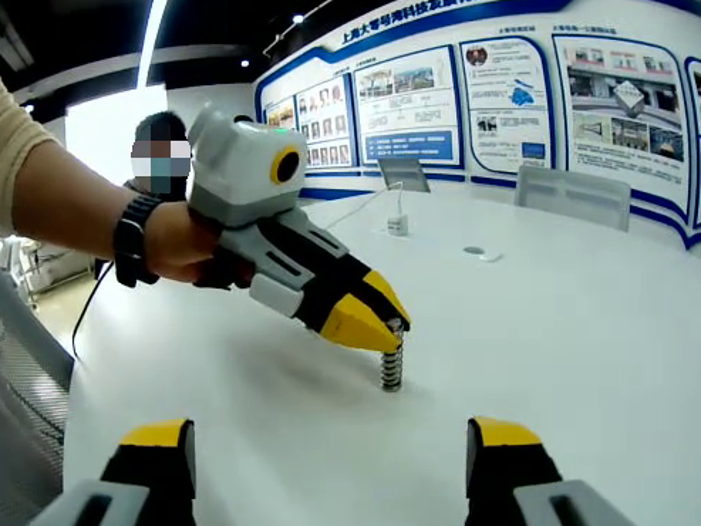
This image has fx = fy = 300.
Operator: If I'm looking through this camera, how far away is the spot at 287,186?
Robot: ~0.203 m.
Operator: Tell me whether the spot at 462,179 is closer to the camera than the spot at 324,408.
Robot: No.
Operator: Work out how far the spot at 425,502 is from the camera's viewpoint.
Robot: ~0.119 m.
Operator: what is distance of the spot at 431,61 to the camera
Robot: ~2.001 m.
